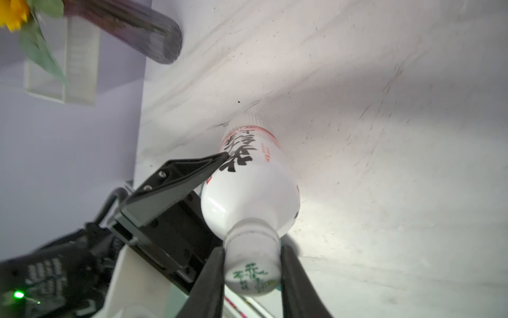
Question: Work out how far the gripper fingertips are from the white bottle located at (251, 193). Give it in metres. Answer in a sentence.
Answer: The white bottle located at (251, 193) sits 0.034 meters from the gripper's fingertips.

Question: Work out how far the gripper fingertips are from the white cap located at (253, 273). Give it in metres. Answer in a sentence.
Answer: The white cap located at (253, 273) sits 0.016 meters from the gripper's fingertips.

